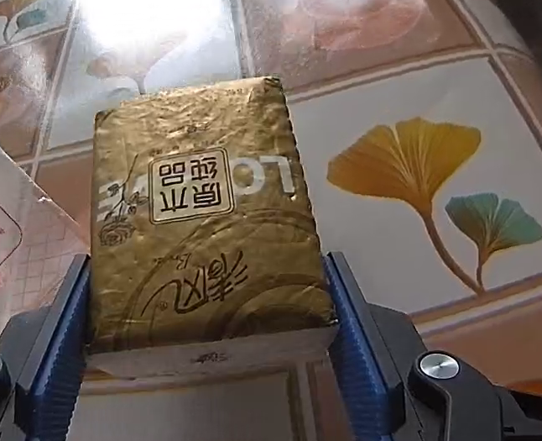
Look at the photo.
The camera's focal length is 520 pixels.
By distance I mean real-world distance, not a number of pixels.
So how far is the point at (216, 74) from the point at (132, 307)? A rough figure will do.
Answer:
13 centimetres.
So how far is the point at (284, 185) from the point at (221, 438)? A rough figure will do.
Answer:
7 centimetres.
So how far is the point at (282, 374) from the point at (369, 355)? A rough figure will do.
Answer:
5 centimetres.
